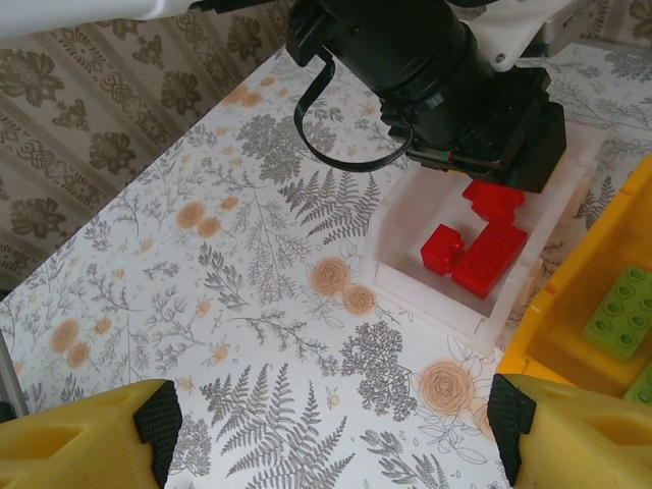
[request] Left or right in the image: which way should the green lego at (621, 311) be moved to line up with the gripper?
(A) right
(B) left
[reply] (B) left
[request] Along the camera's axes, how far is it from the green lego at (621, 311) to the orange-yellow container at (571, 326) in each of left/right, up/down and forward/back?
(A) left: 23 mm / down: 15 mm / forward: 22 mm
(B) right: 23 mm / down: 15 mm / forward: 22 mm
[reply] (A) left: 23 mm / down: 15 mm / forward: 22 mm
